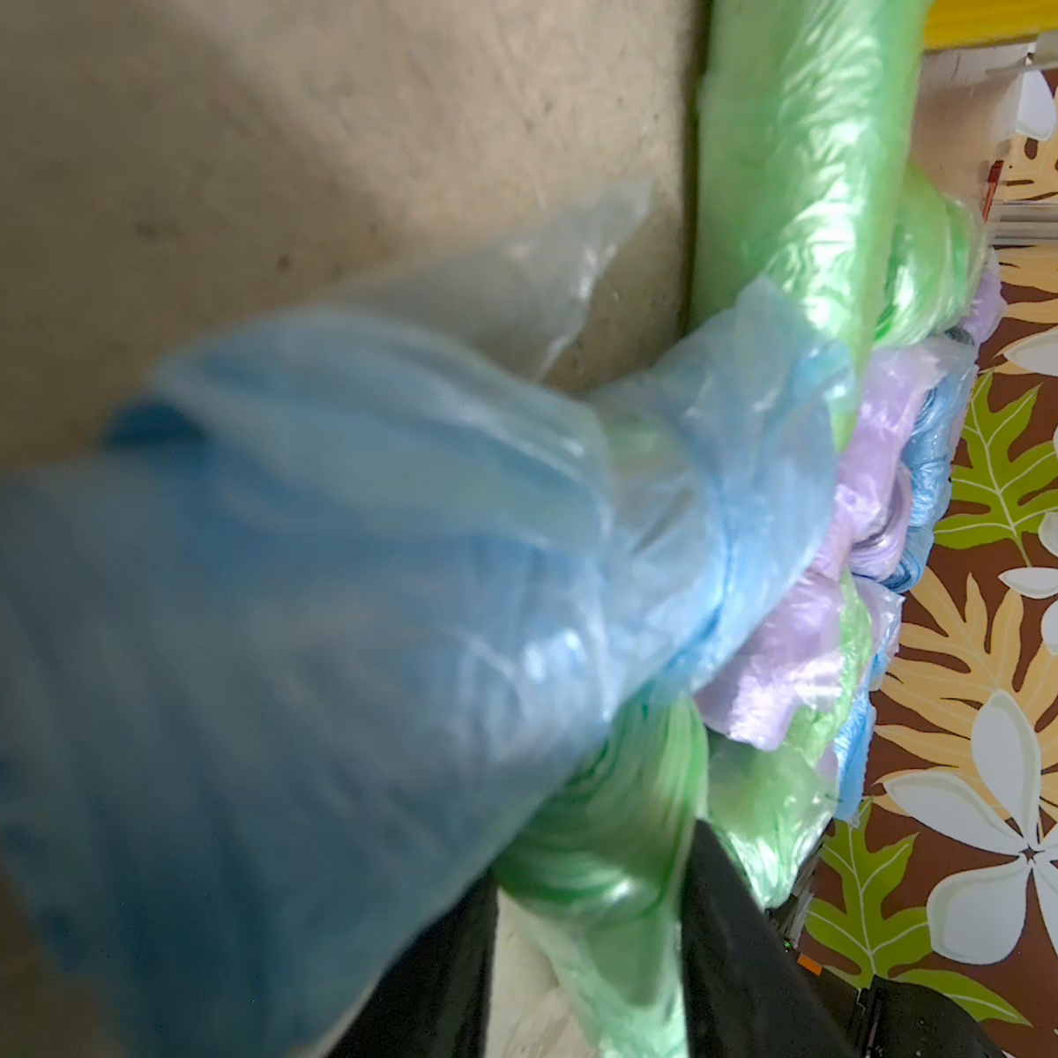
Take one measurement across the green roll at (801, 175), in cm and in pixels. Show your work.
Physical size ≈ 3.3 cm
Endpoints: (699, 161), (900, 189)
Apparent size = sqrt((900 - 699)^2 + (189 - 161)^2) = 203 px
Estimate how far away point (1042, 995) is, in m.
0.58
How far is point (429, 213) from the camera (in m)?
0.06
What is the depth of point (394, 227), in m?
0.06
